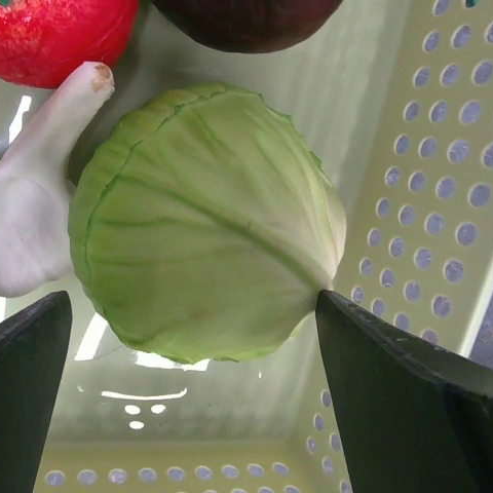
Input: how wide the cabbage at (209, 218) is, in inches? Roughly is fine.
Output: ~3 inches
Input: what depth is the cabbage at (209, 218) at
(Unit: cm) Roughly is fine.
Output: ~13 centimetres
